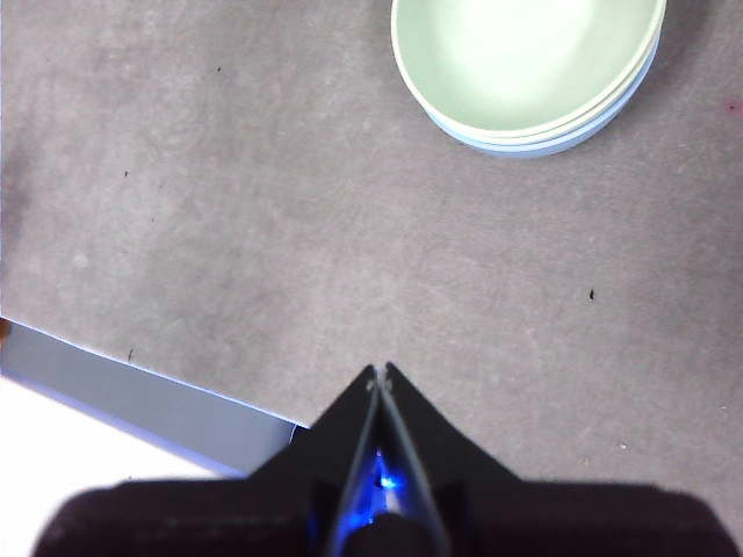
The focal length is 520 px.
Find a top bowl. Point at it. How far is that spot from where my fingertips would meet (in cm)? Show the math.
Where the fingertips would meet: pixel (380, 377), depth ≈ 13.4 cm
Top bowl: pixel (502, 69), depth ≈ 34.5 cm
Ahead = object depth - fingertip depth = 34.5 - 13.4 = 21.1 cm
Right of the fingertips ≈ 8.0 cm
Down from the fingertips ≈ -16.2 cm
Straight-line distance = sqrt(ahead^2 + right^2 + down^2) = sqrt(21.1^2 + 8.0^2 + (-16.2)^2) = 27.8 cm
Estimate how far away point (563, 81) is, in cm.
32.9
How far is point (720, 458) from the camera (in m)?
0.276
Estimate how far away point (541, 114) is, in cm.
31.6
